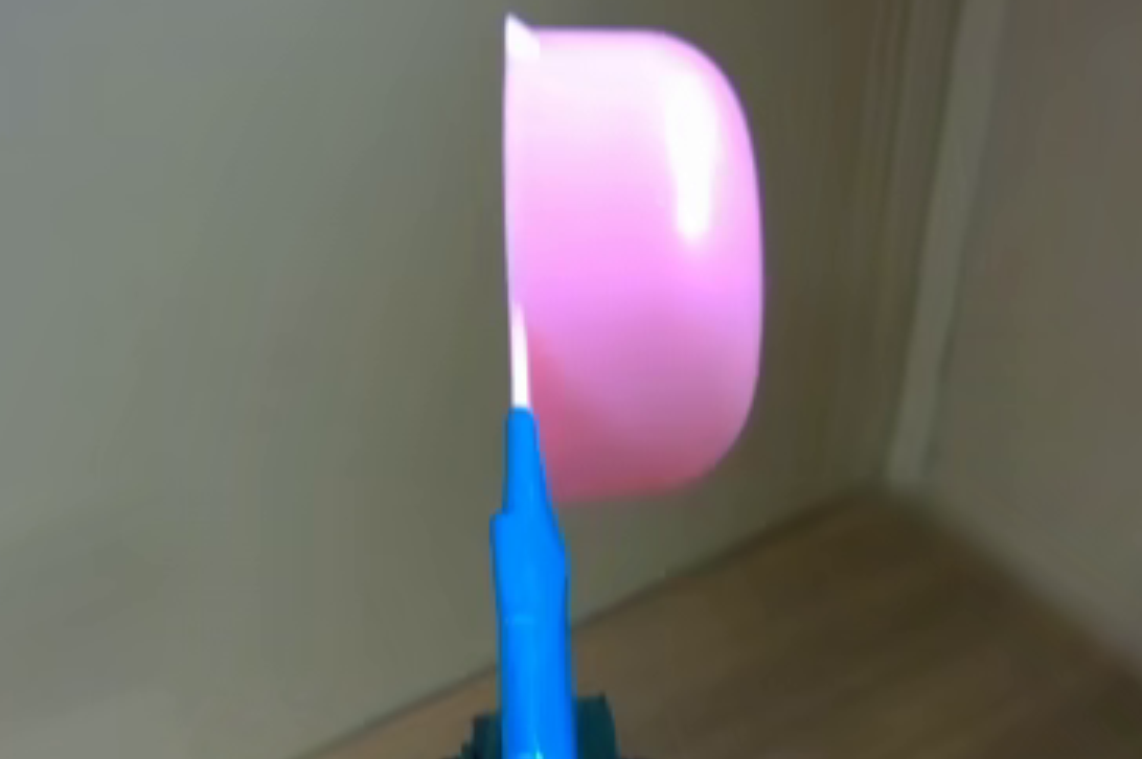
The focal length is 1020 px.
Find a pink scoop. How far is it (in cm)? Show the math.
Pixel: (632, 183)
Opposite edges: (633, 32), (633, 493)
Apparent size = 493 - 32 = 461 px
Actual size ~ 6.5 cm
Depth = focal length * actual size / apparent size = 1020 * 6.5 / 461 = 14.4 cm
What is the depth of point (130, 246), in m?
0.405
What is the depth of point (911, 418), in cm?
70.3
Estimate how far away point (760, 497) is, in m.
0.691
